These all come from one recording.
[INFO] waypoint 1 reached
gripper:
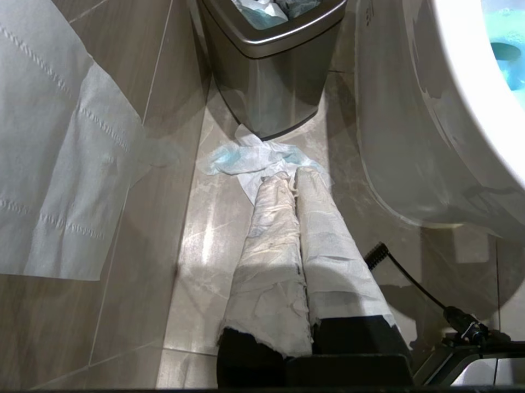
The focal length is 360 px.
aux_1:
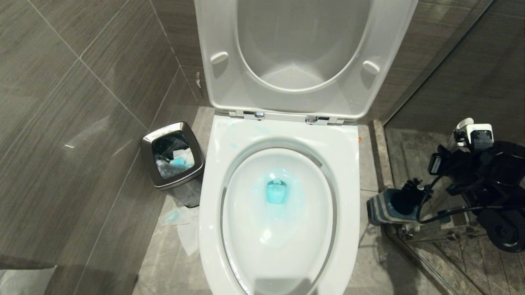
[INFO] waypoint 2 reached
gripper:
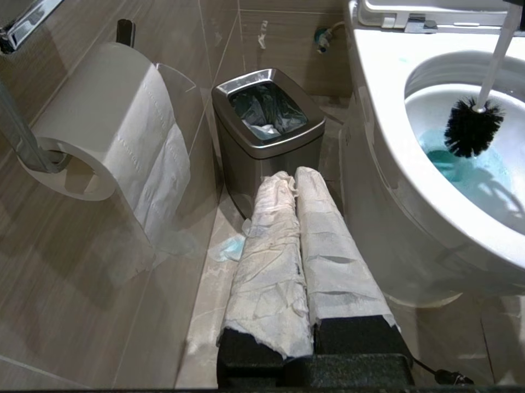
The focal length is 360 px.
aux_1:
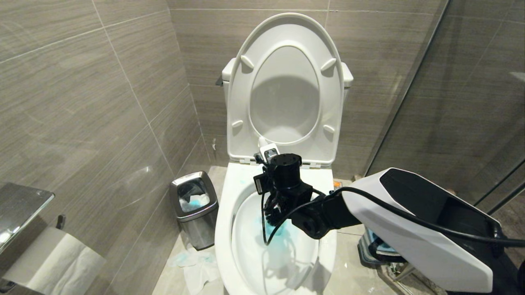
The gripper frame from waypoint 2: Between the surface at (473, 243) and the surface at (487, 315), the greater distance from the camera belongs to the surface at (487, 315).
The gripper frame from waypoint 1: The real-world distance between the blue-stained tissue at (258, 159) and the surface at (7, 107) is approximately 61 centimetres.
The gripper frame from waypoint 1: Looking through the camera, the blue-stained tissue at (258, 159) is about 72 centimetres away.
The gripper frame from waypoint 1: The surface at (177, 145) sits 61 centimetres from the camera.
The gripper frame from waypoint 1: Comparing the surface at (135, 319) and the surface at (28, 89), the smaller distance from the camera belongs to the surface at (28, 89).
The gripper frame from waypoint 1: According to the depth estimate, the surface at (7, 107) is 12 centimetres from the camera.
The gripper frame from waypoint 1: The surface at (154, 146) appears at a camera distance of 51 centimetres.
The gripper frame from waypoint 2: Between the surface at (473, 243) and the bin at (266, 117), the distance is 55 centimetres.
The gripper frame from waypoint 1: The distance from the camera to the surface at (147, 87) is 46 centimetres.
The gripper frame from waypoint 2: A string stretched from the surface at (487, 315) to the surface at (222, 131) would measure 73 centimetres.
